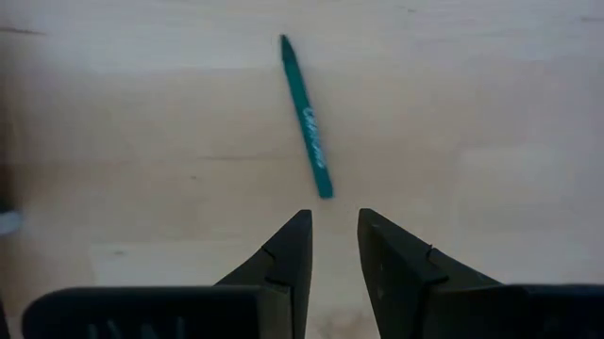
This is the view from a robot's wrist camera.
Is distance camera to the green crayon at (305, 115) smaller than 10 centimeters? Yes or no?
no
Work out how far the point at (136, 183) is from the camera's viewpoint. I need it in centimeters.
17.4
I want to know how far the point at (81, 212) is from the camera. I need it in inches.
7.0
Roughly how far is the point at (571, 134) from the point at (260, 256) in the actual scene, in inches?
7.7
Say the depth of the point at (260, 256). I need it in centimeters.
7.0
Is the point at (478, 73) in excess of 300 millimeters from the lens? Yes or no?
no
